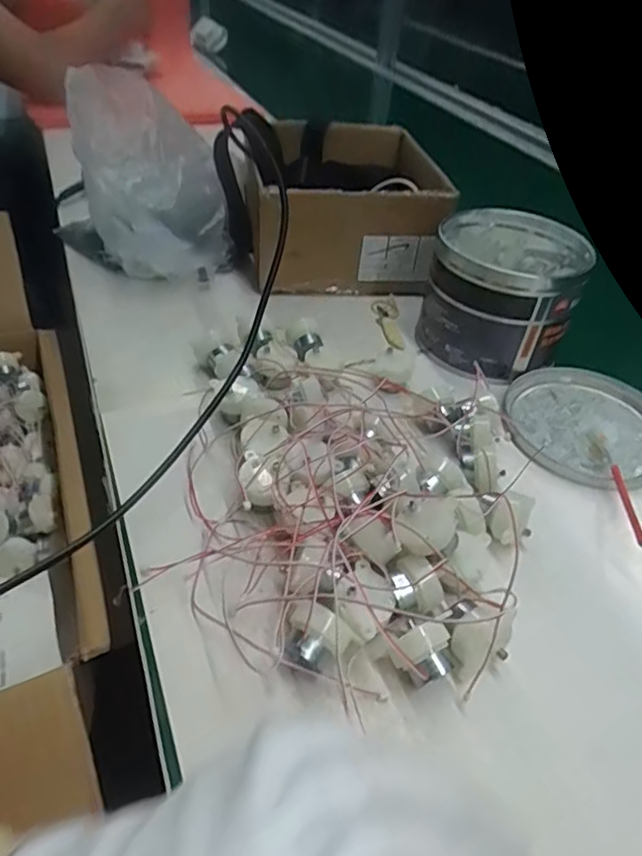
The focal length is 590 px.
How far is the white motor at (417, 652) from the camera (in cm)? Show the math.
Endpoints: (419, 622), (418, 686)
Actual size ≈ 3.2 cm
Apparent size = √((419 - 418)² + (686 - 622)²) = 64 px
Depth = focal length × actual size / apparent size = 590 × 3.2 / 64 = 29.5 cm
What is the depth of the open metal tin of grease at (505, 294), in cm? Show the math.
Endpoints: (530, 212), (489, 380)
Actual size ≈ 15.3 cm
Apparent size = √((530 - 489)² + (380 - 212)²) = 173 px
Depth = focal length × actual size / apparent size = 590 × 15.3 / 173 = 52.2 cm
